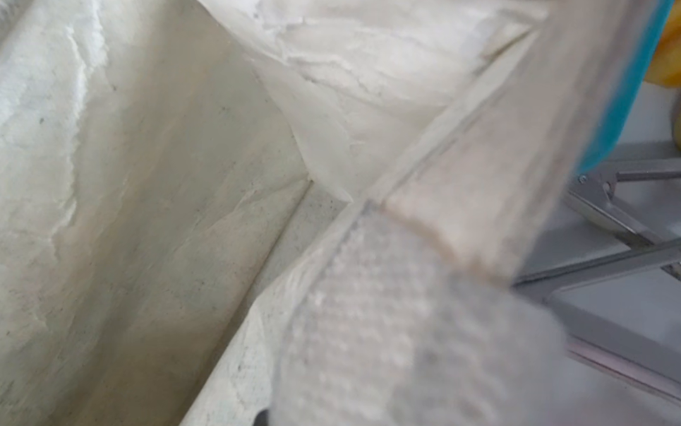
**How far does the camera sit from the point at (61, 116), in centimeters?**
11.6 centimeters

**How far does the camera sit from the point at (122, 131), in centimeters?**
13.2 centimeters

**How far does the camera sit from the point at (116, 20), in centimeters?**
11.3 centimeters

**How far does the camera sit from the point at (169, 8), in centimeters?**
12.0 centimeters

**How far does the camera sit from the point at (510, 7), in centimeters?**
7.2 centimeters

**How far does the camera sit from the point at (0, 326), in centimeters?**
13.6 centimeters

